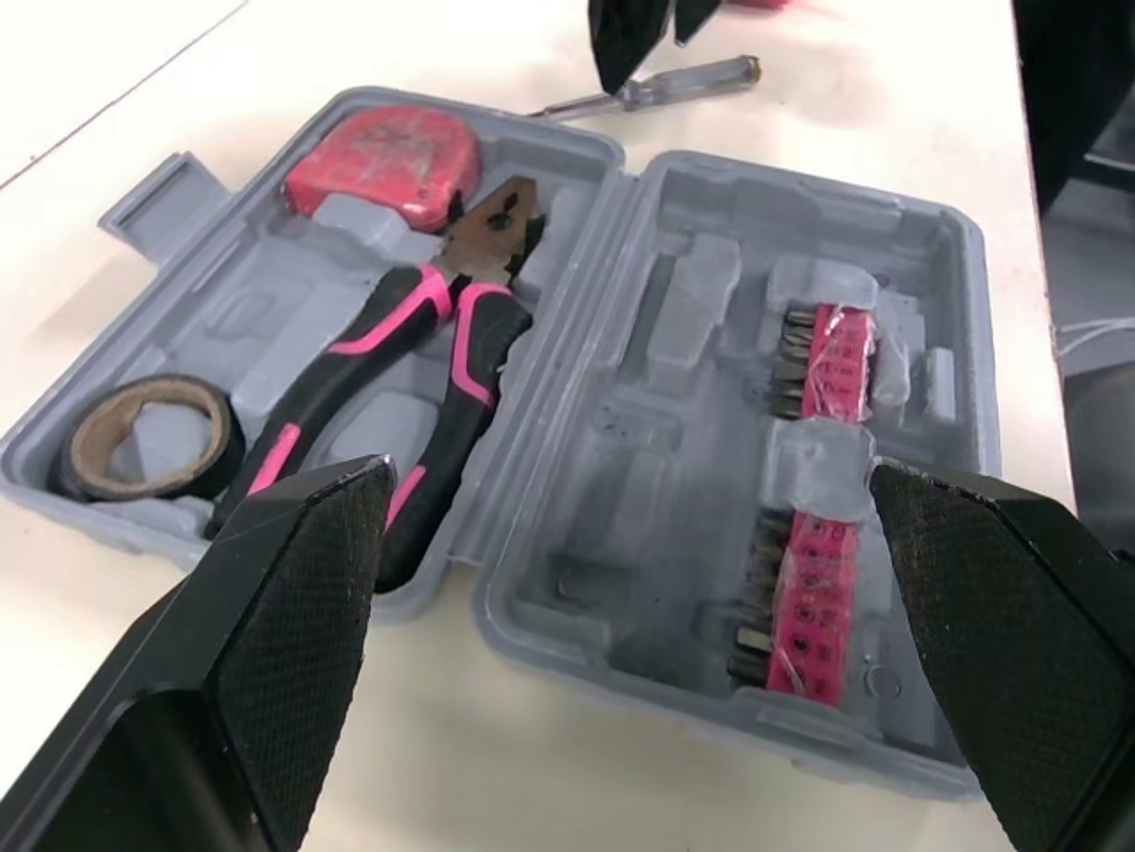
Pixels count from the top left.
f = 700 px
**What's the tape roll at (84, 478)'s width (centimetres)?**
around 4.5 cm

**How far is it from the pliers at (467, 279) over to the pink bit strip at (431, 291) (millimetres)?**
around 13 mm

